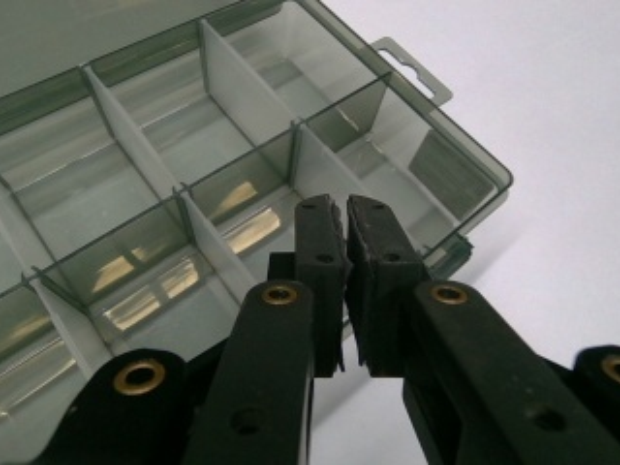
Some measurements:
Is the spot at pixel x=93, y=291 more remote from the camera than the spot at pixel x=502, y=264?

no

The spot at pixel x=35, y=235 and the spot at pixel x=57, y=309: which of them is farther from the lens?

the spot at pixel x=35, y=235

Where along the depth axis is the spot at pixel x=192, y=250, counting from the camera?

16.4 centimeters

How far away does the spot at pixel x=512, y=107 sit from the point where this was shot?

22.5 centimeters

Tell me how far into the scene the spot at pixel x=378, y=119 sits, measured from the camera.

18.5 centimeters

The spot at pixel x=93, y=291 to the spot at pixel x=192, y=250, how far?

3.8 centimeters

